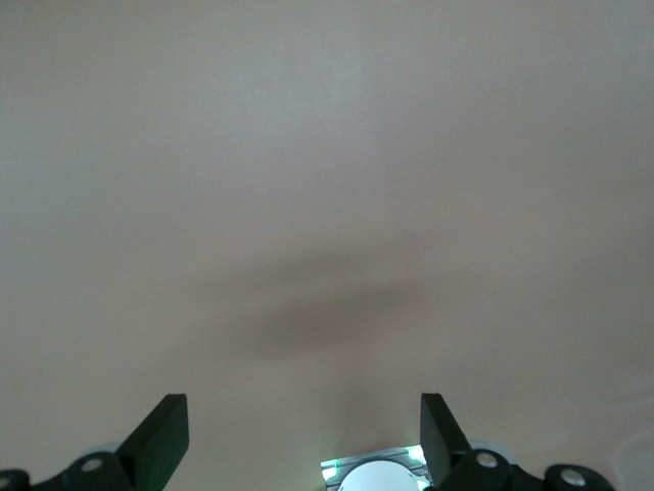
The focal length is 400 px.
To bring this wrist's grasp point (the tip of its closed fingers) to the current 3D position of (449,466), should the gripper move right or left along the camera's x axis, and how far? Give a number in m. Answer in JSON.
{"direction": "right", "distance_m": 0.045}

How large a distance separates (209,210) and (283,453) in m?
0.434

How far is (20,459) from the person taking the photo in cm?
66.5

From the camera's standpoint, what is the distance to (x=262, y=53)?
54.0 cm

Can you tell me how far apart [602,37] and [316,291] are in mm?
547

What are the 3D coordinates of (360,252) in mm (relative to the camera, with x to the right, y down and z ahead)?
(46, 3, 608)

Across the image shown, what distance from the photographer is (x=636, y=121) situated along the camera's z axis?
1.902 feet

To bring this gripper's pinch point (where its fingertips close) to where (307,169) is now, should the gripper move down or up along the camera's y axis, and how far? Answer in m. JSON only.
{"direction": "up", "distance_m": 0.179}

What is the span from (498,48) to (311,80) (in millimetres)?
266

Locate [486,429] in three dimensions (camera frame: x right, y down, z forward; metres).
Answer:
(0.274, 0.313, 0.687)

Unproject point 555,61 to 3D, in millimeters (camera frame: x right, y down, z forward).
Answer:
(320, -267, 557)

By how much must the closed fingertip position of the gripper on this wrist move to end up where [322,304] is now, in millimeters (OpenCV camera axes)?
(-2, 23, 460)

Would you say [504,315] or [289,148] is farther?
[504,315]

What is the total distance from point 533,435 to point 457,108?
57.4 cm

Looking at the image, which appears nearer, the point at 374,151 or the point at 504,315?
the point at 374,151

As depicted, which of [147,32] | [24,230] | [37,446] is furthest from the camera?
[37,446]

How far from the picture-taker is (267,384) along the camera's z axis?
652 millimetres

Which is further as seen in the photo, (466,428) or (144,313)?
(466,428)

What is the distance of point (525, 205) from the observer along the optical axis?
60.2 centimetres

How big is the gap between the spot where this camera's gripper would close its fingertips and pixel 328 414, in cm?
54.9

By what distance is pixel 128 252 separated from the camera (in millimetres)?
594

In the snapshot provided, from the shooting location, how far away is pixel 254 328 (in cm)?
62.9

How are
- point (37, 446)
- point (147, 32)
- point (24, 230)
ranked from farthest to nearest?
point (37, 446), point (24, 230), point (147, 32)

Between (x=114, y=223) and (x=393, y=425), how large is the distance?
555mm

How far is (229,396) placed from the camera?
65.4cm

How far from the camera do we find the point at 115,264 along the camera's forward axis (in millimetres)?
597

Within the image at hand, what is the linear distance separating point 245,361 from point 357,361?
0.594ft
